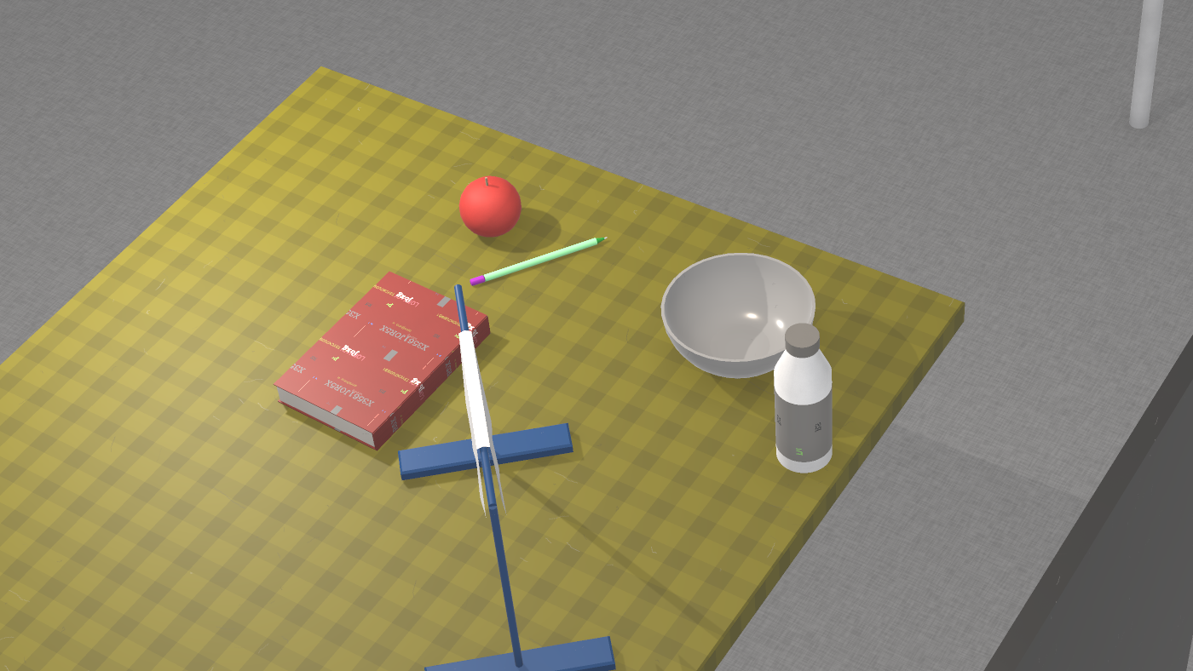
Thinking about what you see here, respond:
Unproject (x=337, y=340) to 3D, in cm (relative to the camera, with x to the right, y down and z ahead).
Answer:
(-25.0, 0.5, 220.8)

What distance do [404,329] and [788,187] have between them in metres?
1.266

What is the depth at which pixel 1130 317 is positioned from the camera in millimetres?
3132

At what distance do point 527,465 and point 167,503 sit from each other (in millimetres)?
334

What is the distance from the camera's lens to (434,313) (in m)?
2.223

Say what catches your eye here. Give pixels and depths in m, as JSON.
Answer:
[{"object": "pen", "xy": [535, 260], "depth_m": 2.291}, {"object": "book", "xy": [380, 360], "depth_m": 2.184}]

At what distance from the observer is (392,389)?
215.6cm

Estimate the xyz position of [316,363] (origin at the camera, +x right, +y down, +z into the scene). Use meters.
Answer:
(-0.268, 0.026, 2.188)

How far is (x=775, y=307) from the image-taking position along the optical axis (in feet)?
7.231

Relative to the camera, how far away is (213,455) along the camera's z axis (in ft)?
7.047

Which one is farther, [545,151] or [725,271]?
[545,151]

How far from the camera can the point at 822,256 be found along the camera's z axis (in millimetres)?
2273

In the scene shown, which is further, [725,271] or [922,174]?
[922,174]

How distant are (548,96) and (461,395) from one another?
144.6cm

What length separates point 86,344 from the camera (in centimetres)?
226.5

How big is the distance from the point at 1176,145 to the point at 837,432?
1.458 metres

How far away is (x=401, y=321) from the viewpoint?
2.219m

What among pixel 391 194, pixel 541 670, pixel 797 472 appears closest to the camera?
pixel 541 670
